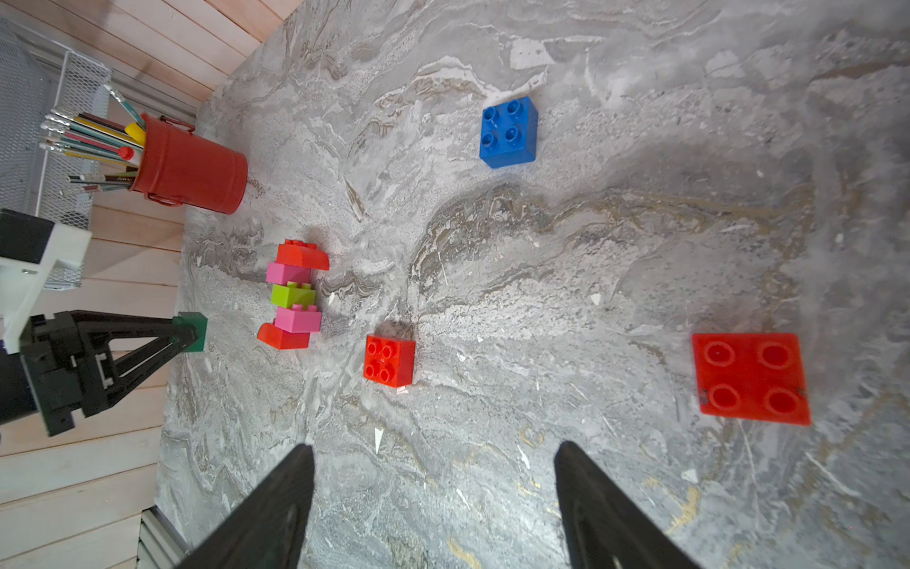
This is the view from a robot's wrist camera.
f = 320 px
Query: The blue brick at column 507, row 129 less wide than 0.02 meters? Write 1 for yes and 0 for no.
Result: 0
